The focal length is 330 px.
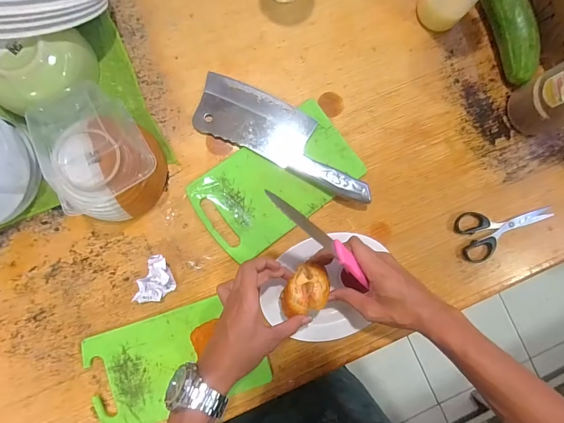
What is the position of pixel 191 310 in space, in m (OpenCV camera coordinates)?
(-0.126, 0.138, 0.456)

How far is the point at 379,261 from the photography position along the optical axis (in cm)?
36.5

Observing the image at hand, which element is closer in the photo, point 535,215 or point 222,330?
point 222,330

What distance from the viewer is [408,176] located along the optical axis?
19.35 inches

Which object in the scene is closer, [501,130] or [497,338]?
[501,130]

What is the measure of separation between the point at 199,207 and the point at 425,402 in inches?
51.09

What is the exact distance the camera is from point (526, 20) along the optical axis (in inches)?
18.46

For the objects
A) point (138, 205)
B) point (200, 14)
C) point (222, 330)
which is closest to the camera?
point (222, 330)

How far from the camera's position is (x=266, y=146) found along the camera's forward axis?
18.51 inches

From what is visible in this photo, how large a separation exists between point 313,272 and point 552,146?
17.01 inches

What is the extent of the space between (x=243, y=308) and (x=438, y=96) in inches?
16.90

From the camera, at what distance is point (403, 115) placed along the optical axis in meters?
0.499

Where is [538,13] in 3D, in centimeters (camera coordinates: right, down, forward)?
(38.6, -29.8, 49.3)

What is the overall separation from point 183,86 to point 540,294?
150.9cm

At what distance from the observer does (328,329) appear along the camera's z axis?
46.1cm

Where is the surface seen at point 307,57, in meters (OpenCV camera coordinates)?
(0.038, -0.232, 0.492)

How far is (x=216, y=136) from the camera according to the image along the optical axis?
473mm

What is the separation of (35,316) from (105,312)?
0.306 feet

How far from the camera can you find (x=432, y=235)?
1.602ft

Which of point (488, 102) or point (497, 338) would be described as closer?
point (488, 102)

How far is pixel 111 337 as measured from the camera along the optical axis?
0.444m

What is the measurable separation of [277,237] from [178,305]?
0.169m

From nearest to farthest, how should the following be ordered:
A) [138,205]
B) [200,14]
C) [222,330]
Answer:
1. [222,330]
2. [138,205]
3. [200,14]
